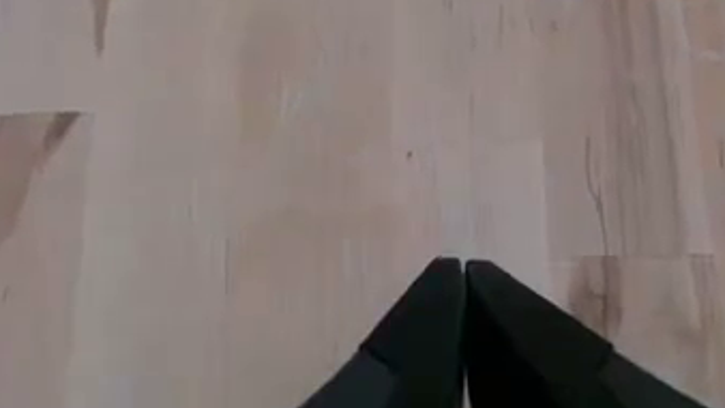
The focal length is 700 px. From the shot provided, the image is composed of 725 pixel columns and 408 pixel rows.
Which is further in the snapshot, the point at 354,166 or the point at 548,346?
the point at 354,166

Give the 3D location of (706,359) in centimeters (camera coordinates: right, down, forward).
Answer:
(8.9, 4.0, 17.4)

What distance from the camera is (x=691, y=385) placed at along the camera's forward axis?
0.174 meters

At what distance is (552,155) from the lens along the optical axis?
0.630 feet

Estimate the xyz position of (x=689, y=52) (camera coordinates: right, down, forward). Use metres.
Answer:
(0.094, -0.044, 0.193)

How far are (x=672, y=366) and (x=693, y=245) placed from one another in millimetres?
32

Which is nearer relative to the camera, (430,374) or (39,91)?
(430,374)

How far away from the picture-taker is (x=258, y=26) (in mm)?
213

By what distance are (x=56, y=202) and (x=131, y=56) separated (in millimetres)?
49

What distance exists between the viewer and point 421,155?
0.197 m

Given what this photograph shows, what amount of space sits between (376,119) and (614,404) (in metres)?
0.147

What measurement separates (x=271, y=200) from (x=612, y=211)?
9.5 centimetres

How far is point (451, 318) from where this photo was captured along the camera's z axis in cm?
8.0

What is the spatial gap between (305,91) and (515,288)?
12.9cm

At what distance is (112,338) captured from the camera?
196mm

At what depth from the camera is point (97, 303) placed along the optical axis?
19.9cm

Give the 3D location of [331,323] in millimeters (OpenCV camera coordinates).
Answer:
(-8, 32, 189)

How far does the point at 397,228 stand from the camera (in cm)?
19.3

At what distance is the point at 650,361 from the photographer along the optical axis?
0.578 ft

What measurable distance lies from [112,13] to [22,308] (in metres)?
0.092

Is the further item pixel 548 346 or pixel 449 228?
pixel 449 228
